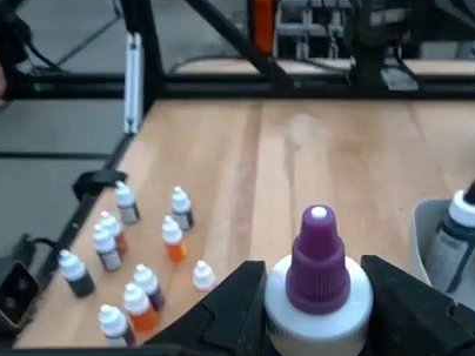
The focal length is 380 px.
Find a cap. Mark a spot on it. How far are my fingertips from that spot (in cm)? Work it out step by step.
Where the fingertips would meet: pixel (313, 269), depth ~ 10.9 cm
Cap: pixel (318, 281), depth ~ 8.1 cm
Forward = object depth - fingertip depth = 8.1 - 10.9 = -2.8 cm
Right of the fingertips ~ -0.2 cm
Down from the fingertips ~ -0.2 cm
Total distance = sqrt(forward**2 + right**2 + down**2) = sqrt((-2.8)**2 + (-0.2)**2 + (-0.2)**2) = 2.8 cm
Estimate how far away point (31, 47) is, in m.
0.628
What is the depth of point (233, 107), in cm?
62.1
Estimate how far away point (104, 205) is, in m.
0.440
